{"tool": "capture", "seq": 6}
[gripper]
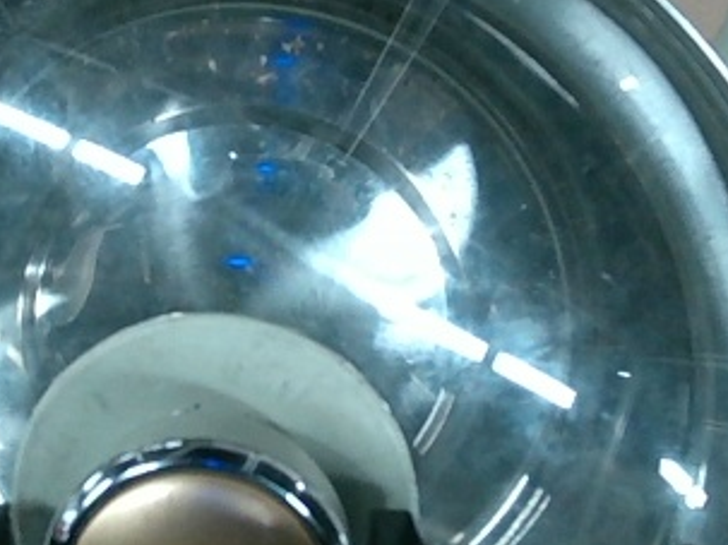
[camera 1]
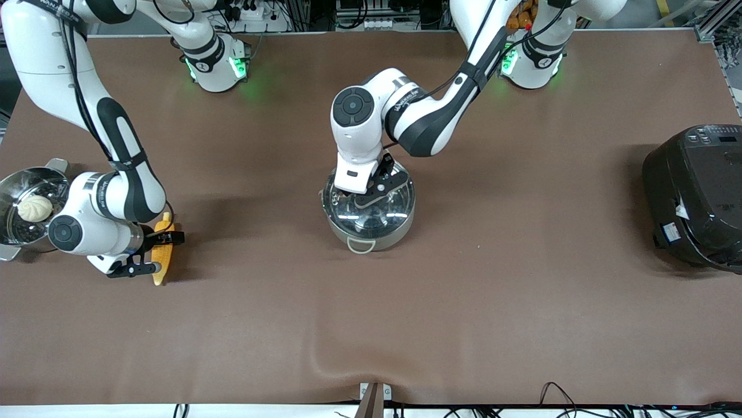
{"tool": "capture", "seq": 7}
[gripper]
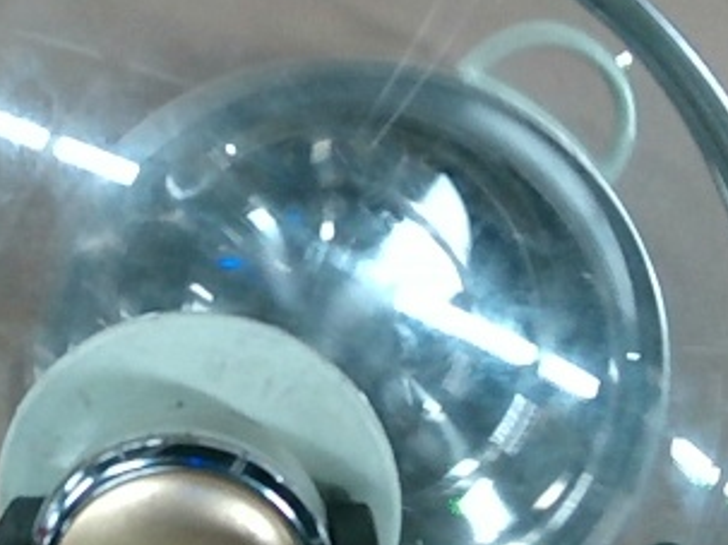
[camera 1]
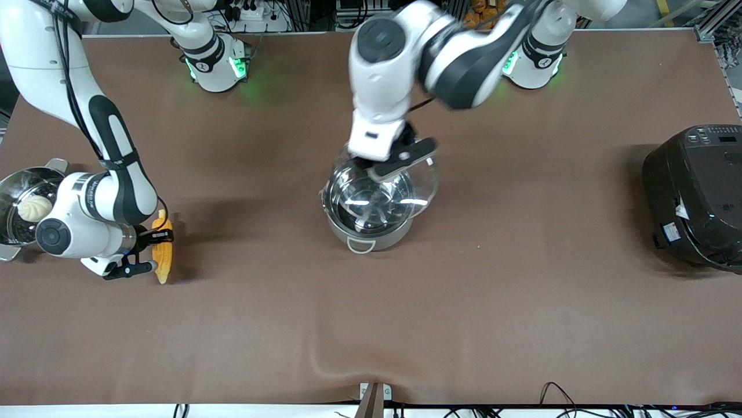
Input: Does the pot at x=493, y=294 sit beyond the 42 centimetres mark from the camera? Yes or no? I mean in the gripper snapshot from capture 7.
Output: no
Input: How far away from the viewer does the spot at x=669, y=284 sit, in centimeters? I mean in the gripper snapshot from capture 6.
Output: Roughly 20.1 centimetres from the viewpoint.
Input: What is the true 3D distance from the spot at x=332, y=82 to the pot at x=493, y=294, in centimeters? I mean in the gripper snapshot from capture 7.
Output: Close to 7.9 centimetres.
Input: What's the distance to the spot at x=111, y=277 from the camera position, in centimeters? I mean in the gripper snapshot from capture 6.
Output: Roughly 24.7 centimetres from the viewpoint.
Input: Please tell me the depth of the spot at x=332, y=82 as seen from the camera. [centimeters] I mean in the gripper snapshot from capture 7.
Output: It's 26.1 centimetres away.
